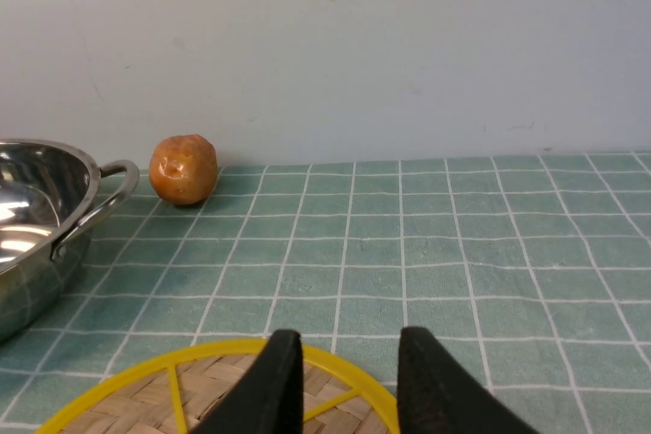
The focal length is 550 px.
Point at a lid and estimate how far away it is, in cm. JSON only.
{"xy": [173, 392], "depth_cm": 29.4}
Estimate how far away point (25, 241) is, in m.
0.466
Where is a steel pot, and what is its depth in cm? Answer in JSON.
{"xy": [5, 241], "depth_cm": 46.7}
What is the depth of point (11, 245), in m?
0.465
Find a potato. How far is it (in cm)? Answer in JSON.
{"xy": [184, 169], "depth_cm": 47.6}
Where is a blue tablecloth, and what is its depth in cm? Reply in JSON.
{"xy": [475, 253], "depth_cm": 40.2}
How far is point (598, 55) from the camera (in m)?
0.468
